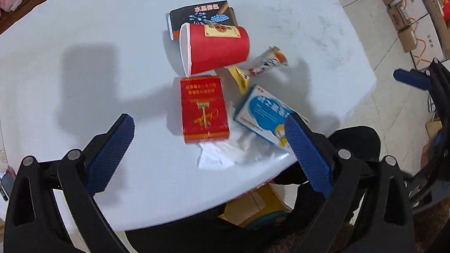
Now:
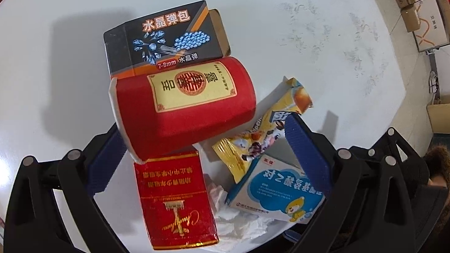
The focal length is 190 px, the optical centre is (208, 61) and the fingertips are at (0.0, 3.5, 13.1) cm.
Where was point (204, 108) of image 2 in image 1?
[225, 39]
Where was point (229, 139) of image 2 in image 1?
[237, 67]
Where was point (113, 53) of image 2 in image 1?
[176, 21]
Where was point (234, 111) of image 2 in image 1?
[239, 45]
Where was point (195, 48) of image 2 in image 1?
[221, 22]
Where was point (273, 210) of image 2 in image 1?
[265, 130]
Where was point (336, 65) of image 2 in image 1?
[305, 45]
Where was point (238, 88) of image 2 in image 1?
[241, 35]
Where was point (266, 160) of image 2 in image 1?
[259, 88]
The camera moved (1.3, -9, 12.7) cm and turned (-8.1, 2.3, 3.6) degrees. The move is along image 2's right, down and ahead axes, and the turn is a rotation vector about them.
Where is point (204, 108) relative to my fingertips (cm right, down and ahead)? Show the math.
In image 1: (225, 39)
Lens distortion: small
With the camera's turn undone = (225, 39) rotated by (8.1, -2.3, -3.6) degrees = (215, 10)
Disparity in y = 10 - 108 = -98 px
Pixels from centre = 10 - 61 = -51 px
Depth = (focal length · move down - pixels from centre · move ahead) / disparity = (190 · (-9) - (-51) · 12.7) / (-98) = (-1710 - (-647.7)) / (-98) = -1062.3 / (-98) = 10.8 cm
Right of the camera = (x - centre x) · depth / focal length = (204 - 208) · 10.8 / 190 = -0.2 cm
Down from the camera = (y - centre y) · depth / focal length = (108 - 61) · 10.8 / 190 = 2.7 cm
From the fingertips = (right, down, depth) - fingertips = (-0.2, 2.7, 10.8) - (0.0, 3.5, 13.1) = (-0.2, -0.8, -2.3) cm
If I closed now, would that point be between the fingertips? maybe
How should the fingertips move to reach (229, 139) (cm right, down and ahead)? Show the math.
In image 1: (237, 67)
Lens distortion: small
With the camera's turn undone = (237, 67) rotated by (8.1, -2.3, -3.6) degrees = (229, 39)
Disparity in y = 39 - 139 = -100 px
Pixels from centre = 39 - 61 = -22 px
Depth = (focal length · move down - pixels from centre · move ahead) / disparity = (190 · (-9) - (-22) · 12.7) / (-100) = (-1710 - (-279.4)) / (-100) = -1430.6 / (-100) = 14.3 cm
Right of the camera ≈ 1.7 cm
Down from the camera ≈ 6.3 cm
From the fingertips = (right, down, depth) - fingertips = (1.7, 6.3, 14.3) - (0.0, 3.5, 13.1) = (1.7, 2.8, 1.2) cm
If I closed now, would that point be between the fingertips? no
